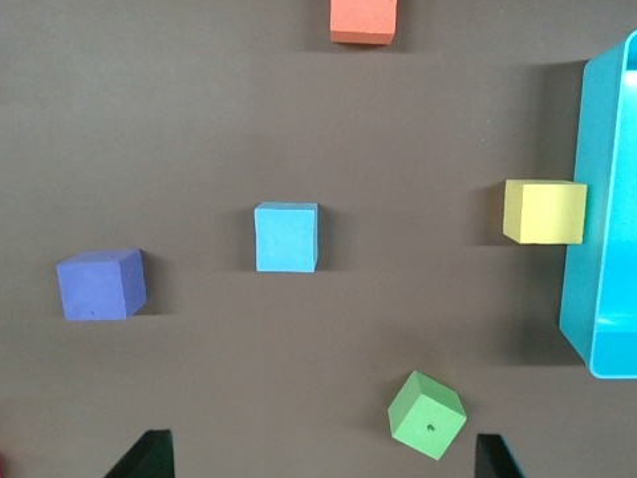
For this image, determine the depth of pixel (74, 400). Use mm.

Pixel (74, 400) sits about 620 mm away.

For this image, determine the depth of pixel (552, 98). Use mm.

Pixel (552, 98) sits about 526 mm away.

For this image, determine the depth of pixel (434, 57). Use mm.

Pixel (434, 57) sits about 526 mm away.

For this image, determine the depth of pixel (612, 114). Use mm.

Pixel (612, 114) sits about 446 mm away.

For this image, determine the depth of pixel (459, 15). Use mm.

Pixel (459, 15) sits about 517 mm away.

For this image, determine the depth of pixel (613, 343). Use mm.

Pixel (613, 343) sits about 538 mm away.

